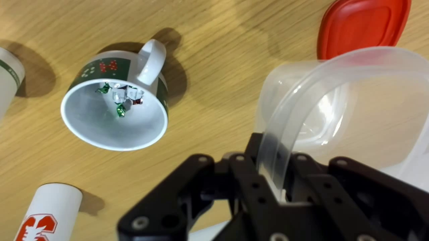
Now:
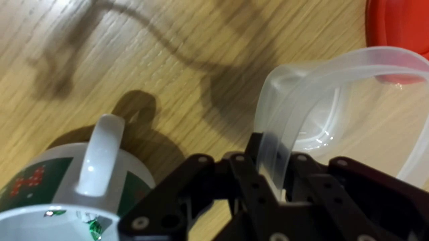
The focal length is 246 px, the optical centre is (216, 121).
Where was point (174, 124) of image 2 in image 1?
[187, 56]
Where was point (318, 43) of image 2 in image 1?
[290, 31]
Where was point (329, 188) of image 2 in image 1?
on the gripper
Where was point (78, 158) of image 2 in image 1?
[134, 61]
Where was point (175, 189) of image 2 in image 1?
on the gripper
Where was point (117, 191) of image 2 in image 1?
[155, 85]
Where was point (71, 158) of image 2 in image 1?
[129, 60]
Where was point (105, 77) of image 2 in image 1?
[155, 14]
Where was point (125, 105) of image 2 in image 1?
[161, 35]
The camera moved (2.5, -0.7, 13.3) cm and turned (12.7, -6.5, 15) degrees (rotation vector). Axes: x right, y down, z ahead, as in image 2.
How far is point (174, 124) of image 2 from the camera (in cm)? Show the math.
Same point in image 1: (187, 56)
Lens distortion: small
Without the rotation = (187, 56) rotated by (-12.7, 6.5, -15) degrees = (207, 117)
Shift in x = 207 - 174 = 33 px
Pixels from centre = 207 - 216 = -9 px
Depth = (focal length * move right - pixels from centre * move ahead) / shift = (246 * 2.5 - (-9) * 13.3) / 33 = (615 - (-119.7)) / 33 = 734.7 / 33 = 22.3 cm
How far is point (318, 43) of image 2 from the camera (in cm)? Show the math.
Same point in image 1: (290, 31)
Lens distortion: small
Without the rotation = (290, 31) rotated by (-12.7, 6.5, -15) degrees = (297, 68)
Shift in y = 68 - 43 = 25 px
Pixels from centre = 68 - 121 = -53 px
Depth = (focal length * move down - pixels from centre * move ahead) / shift = (246 * (-0.7) - (-53) * 13.3) / 25 = (-172.2 - (-704.9)) / 25 = 532.7 / 25 = 21.3 cm
